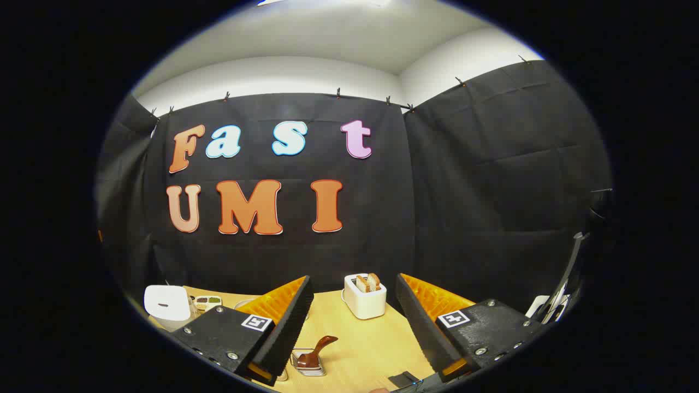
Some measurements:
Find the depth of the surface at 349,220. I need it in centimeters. 94.0 centimeters
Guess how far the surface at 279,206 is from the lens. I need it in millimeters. 826 millimeters
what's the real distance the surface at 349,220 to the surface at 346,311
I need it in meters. 0.536 meters
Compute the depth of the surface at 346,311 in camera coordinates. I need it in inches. 23.3 inches
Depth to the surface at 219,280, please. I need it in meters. 0.687 meters
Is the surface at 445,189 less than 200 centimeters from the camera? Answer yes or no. yes
